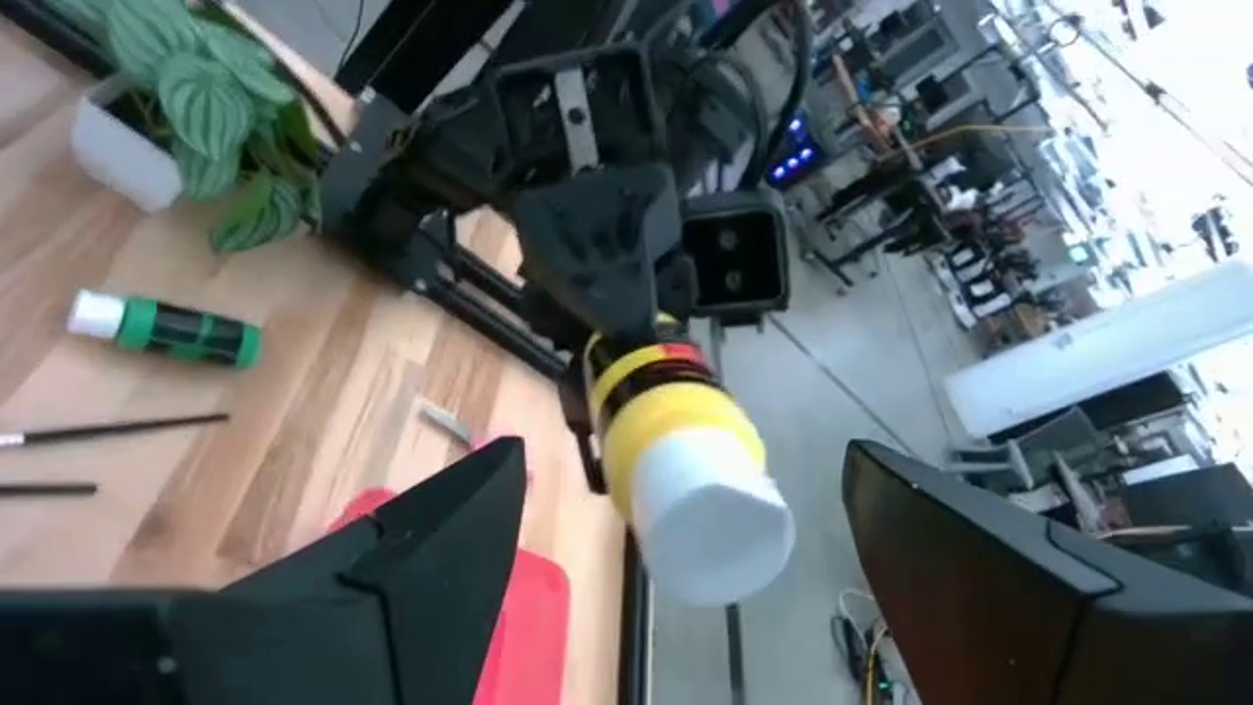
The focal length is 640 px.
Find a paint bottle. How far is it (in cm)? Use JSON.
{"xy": [145, 324], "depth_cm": 39.1}
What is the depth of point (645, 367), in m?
0.154
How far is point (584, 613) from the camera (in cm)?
59.0
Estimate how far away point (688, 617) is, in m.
2.183
